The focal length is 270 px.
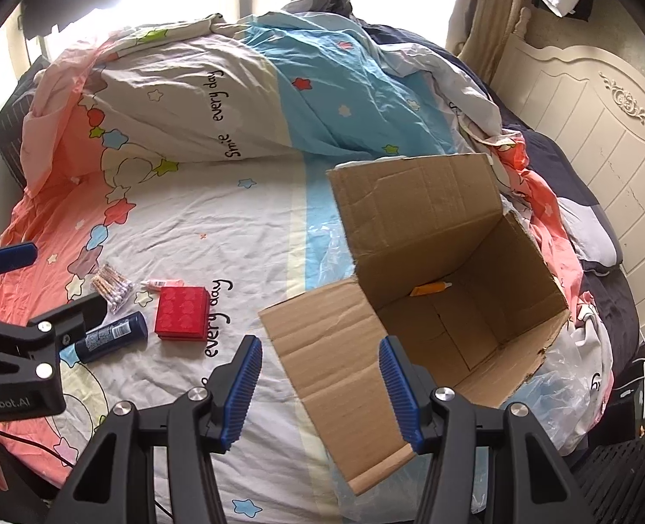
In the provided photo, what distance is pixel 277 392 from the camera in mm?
302

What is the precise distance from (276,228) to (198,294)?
0.172 metres

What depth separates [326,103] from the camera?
444mm

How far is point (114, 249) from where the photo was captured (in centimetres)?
38.4

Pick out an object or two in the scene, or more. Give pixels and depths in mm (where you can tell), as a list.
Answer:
- dark blue bottle (112, 336): 279 mm
- red box (182, 306): 315 mm
- small pink tube (162, 284): 352 mm
- orange tube (431, 288): 378 mm
- open cardboard box (445, 264)

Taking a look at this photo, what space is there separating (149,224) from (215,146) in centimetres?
20.2

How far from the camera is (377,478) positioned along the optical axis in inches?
4.84

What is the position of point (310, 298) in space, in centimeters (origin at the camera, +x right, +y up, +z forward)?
(-0.9, -2.7, 19.8)

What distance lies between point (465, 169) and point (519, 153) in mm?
464

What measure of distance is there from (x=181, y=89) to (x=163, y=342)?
0.459 metres

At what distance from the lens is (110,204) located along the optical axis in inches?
17.36

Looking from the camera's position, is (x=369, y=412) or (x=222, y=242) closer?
(x=369, y=412)

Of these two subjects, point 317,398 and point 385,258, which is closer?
point 317,398

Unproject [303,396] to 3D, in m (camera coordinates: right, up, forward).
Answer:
(-0.012, -0.085, 0.153)

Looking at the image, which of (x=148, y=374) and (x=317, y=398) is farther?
(x=148, y=374)

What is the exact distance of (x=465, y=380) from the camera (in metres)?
0.316

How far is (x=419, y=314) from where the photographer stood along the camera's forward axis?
37.0 centimetres

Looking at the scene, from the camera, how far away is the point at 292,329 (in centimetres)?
18.1
